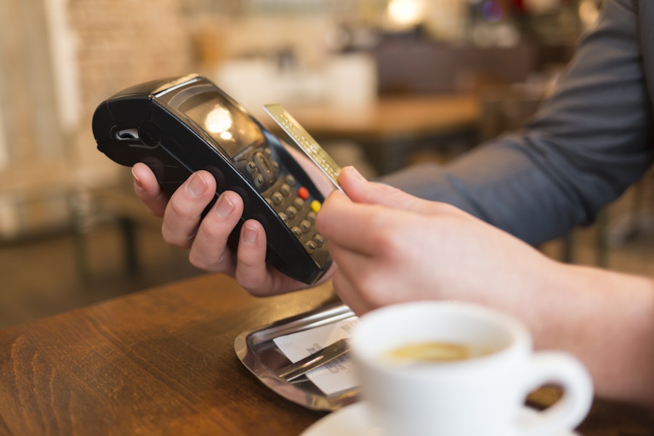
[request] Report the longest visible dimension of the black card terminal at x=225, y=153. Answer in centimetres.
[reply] 19.0 cm
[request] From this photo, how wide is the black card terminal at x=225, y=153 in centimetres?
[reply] 7.8 cm
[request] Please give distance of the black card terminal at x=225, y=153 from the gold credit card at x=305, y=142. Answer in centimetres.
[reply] 7.4 cm
